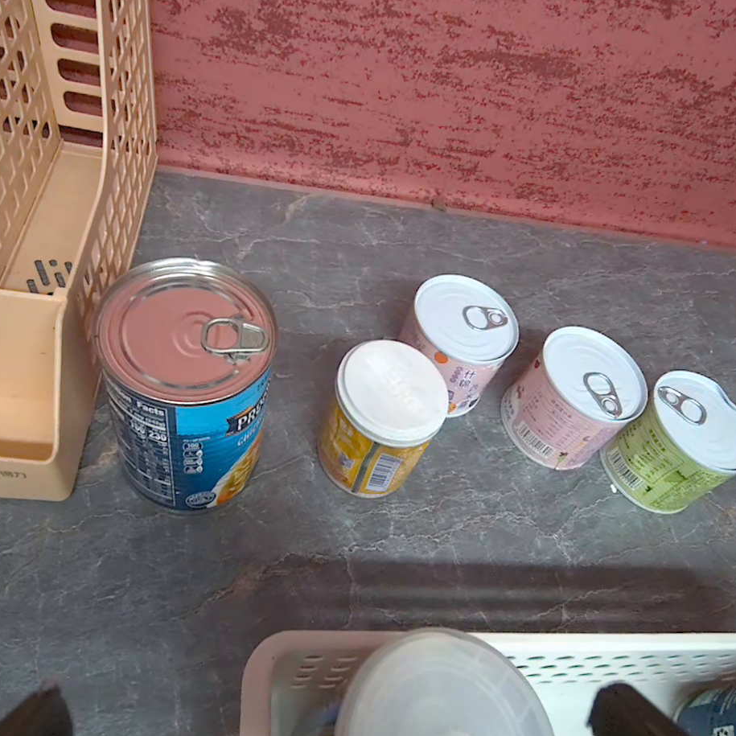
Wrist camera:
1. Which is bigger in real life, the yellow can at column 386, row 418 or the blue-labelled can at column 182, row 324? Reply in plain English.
The blue-labelled can is bigger in reality.
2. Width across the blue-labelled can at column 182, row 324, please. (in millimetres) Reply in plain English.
Something like 73 millimetres.
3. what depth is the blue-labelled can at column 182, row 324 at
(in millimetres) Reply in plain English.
Roughly 263 millimetres from the viewpoint.
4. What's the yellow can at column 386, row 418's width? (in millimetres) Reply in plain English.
Something like 59 millimetres.
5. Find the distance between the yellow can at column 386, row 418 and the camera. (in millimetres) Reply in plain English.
Around 300 millimetres.
